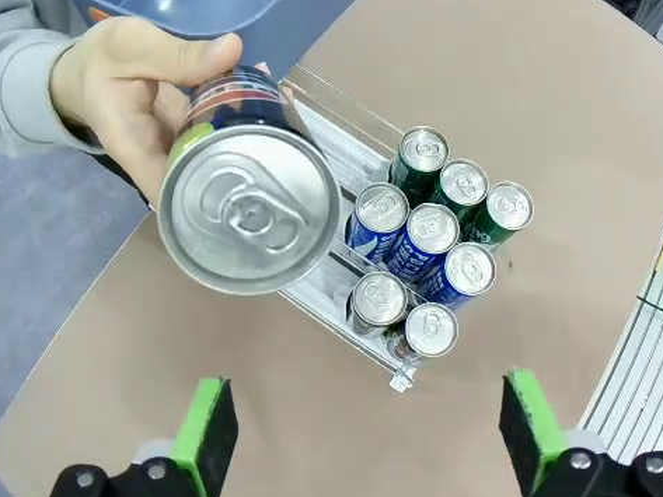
Question: Okay, the spot at (79, 410) versus the spot at (581, 44): which one's closer to the camera? Use a full sentence.
Answer: Of the spot at (79, 410) and the spot at (581, 44), the camera is closer to the spot at (79, 410).

Question: I'm trying to figure out how much farther back the spot at (520, 136) is than the spot at (227, 360). Any idea? Round it. Use a full sentence.
Answer: The depth gap between the spot at (227, 360) and the farther spot at (520, 136) is 10 centimeters.

Question: What's the straight distance from the spot at (581, 44) over to the spot at (414, 269)? Round it. Use a full sentence.
Answer: The distance separating the spot at (581, 44) and the spot at (414, 269) is roughly 53 centimeters.

Question: What's the 3D distance the spot at (227, 360) to the spot at (520, 136)? Round it. Use a full sentence.
Answer: A straight line from the spot at (227, 360) to the spot at (520, 136) would be 49 centimeters long.

Question: In this image, is the spot at (428, 30) over 100 centimeters away from the camera? Write 1 for yes and 0 for no.
Answer: 0

Question: Camera-to-spot at (431, 9) range? Round it. Use a full sentence.
Answer: The spot at (431, 9) appears at a camera distance of 72 centimeters.

